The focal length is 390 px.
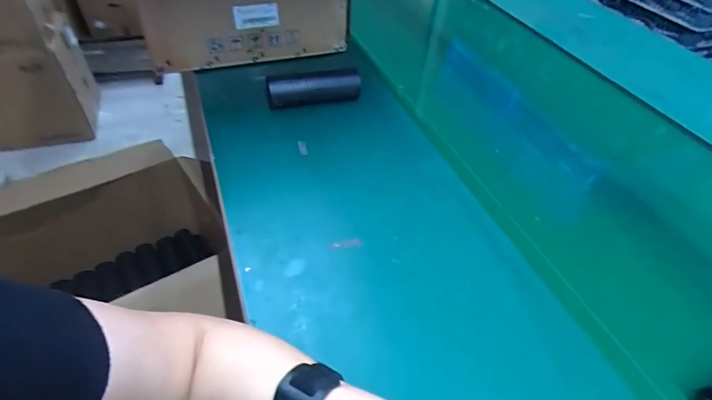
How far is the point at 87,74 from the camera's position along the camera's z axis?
1686mm

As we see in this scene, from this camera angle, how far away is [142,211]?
43.19 inches

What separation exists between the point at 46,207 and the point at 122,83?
1.287m

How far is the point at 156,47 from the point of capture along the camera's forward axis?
0.699 meters

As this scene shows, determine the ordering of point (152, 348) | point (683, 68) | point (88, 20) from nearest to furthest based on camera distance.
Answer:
point (152, 348) < point (683, 68) < point (88, 20)

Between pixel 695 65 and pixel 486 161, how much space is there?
2.748 ft

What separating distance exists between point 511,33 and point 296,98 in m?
1.114

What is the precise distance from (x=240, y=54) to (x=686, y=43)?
5.534ft

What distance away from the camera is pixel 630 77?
4.419 feet

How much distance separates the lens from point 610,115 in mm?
1613

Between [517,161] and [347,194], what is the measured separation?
1.448m

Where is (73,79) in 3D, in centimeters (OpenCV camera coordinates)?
(-115.4, -49.4, 160.4)

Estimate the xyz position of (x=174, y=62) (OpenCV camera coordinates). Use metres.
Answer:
(-0.334, -0.255, 0.725)

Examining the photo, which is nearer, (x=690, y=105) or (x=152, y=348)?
(x=152, y=348)

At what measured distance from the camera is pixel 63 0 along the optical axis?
1.843m

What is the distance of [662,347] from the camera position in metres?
1.438

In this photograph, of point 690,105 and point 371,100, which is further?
point 690,105

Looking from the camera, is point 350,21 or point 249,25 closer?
point 249,25

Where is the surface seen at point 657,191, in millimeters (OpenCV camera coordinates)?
(1376, -38, 1795)

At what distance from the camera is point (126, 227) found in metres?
1.133

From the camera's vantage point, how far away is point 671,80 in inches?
52.73

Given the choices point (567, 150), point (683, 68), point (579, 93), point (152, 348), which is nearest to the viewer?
point (152, 348)

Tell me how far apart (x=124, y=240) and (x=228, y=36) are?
2.485 feet
